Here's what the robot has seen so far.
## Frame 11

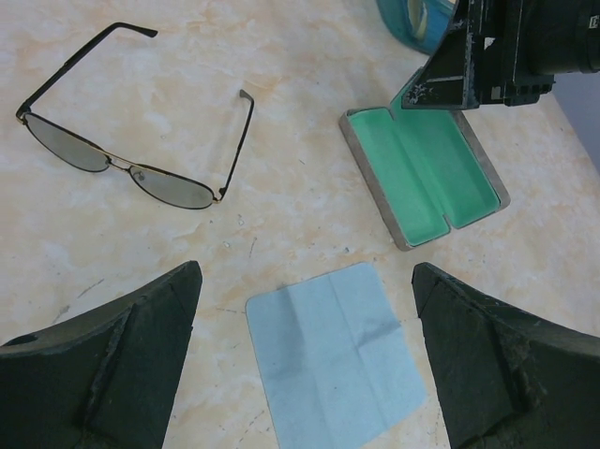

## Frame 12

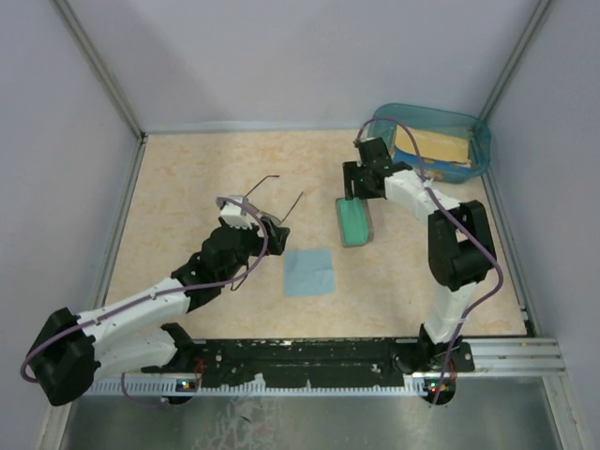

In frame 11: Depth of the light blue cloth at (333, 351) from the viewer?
30.2 centimetres
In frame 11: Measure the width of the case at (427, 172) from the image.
11.0 centimetres
